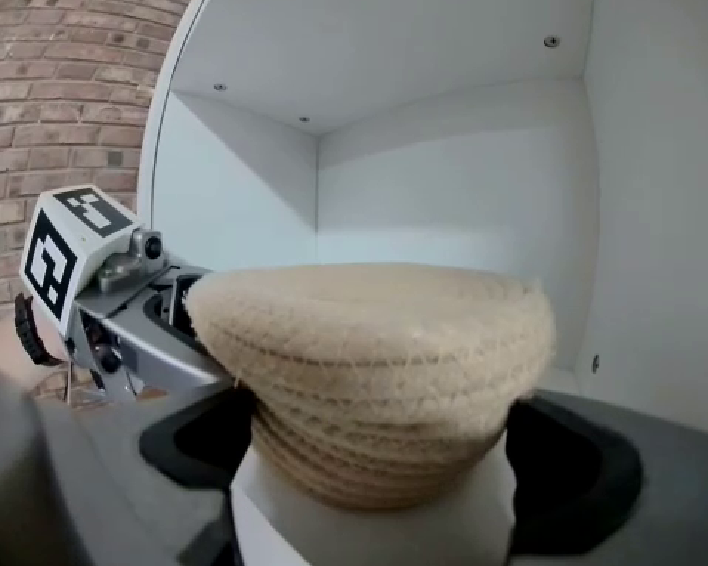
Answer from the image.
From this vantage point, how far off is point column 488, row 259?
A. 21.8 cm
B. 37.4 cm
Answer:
A.
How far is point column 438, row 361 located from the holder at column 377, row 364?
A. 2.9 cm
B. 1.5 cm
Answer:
B.
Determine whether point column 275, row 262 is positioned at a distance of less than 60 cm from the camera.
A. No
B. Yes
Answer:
B.
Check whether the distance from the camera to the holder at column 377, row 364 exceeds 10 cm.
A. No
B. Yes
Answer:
A.
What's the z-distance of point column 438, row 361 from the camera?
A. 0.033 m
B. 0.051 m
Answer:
B.
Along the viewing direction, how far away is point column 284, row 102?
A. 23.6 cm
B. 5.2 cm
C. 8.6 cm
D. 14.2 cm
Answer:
A.
